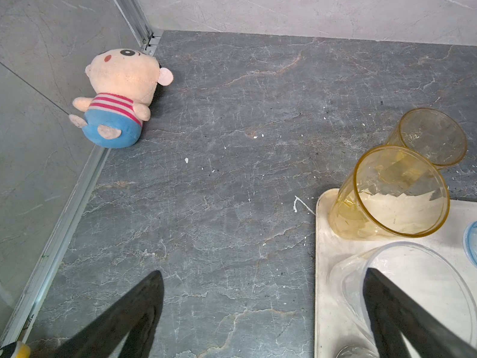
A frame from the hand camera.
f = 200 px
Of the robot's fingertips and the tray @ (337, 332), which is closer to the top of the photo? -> The robot's fingertips.
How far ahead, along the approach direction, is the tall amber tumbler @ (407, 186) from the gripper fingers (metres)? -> 0.121m.
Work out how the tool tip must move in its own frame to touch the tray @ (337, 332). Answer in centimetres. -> 9.5cm right; 20.1cm down; 8.0cm forward.
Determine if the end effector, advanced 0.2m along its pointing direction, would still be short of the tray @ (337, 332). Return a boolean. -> False
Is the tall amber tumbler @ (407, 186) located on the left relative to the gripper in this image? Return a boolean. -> False
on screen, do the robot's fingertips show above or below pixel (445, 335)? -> Above.
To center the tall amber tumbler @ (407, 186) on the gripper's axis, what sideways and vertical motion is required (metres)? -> 0.154m right; 0.024m down.
